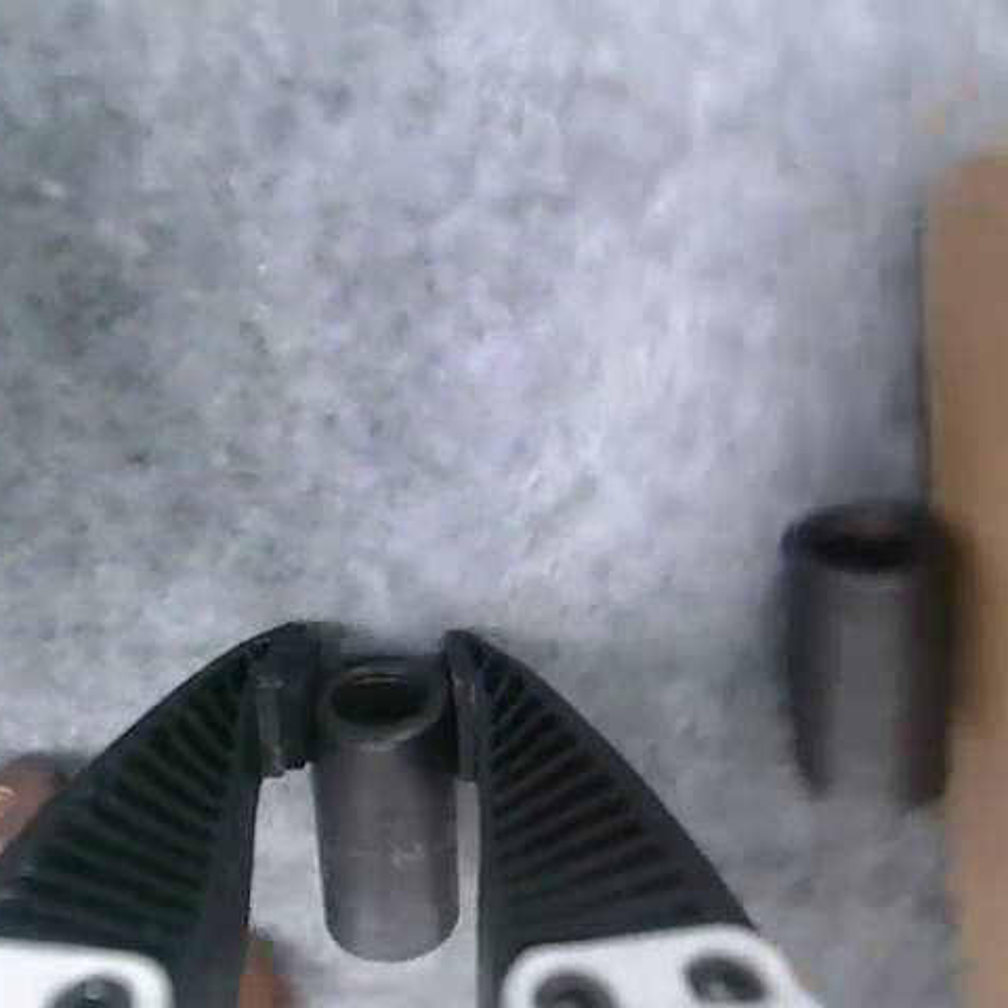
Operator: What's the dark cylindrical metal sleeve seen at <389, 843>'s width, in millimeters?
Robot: 17 millimeters
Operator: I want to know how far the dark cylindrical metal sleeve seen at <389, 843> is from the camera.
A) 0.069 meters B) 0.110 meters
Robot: B
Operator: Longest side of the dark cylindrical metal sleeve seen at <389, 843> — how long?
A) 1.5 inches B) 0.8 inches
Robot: A
